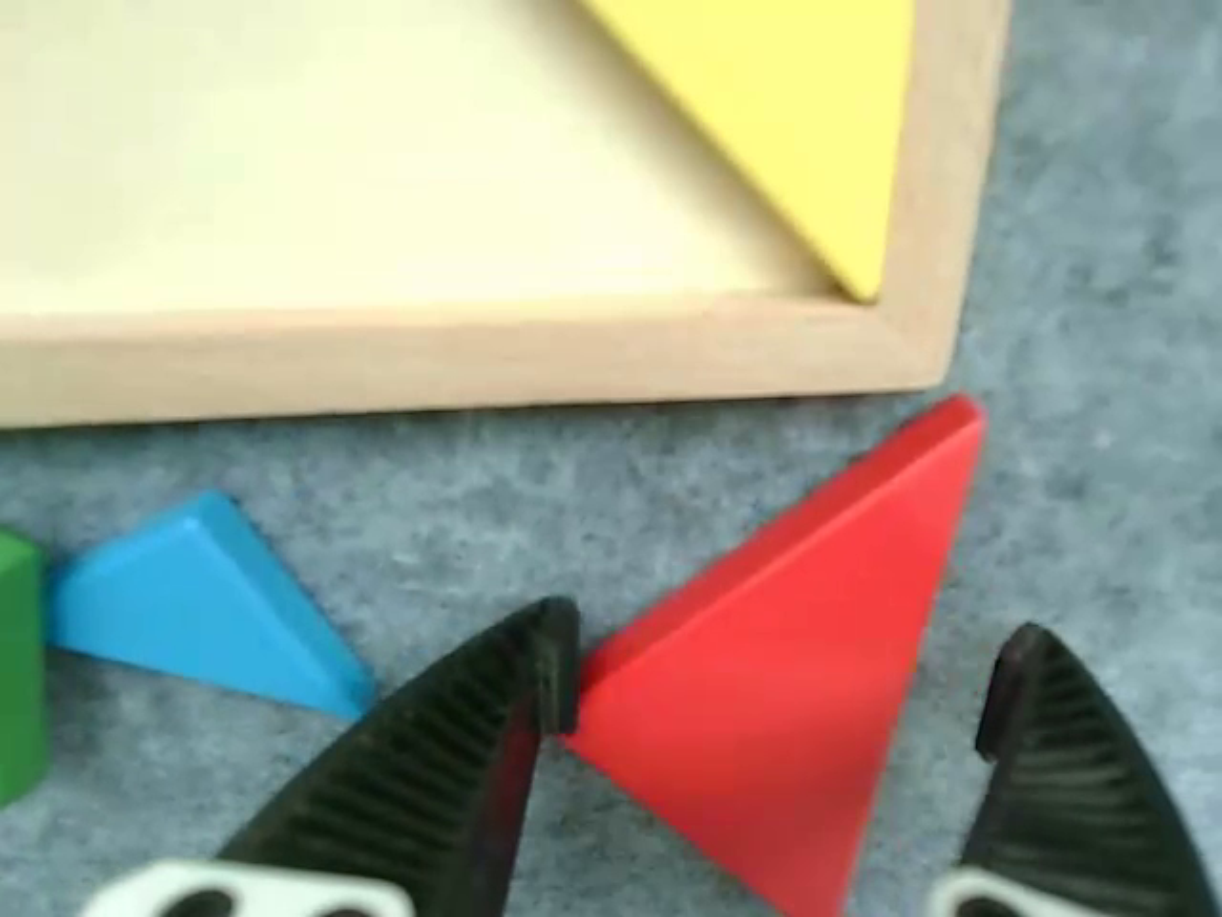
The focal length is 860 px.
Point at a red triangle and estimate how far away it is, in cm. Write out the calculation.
Pixel: (802, 707)
Opposite edges: (668, 595), (913, 667)
Span in the image = √((913 - 668)² + (667 - 595)²) = 255 px
True span ≈ 3.3 cm
Depth = focal length · true span / span in the image = 860 · 3.3 / 255 = 11.1 cm
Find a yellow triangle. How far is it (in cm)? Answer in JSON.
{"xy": [772, 106], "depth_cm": 8.0}
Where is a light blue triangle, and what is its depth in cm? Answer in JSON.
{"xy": [201, 608], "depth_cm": 10.3}
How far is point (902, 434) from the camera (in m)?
0.105
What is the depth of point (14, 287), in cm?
9.0
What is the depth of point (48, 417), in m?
0.091
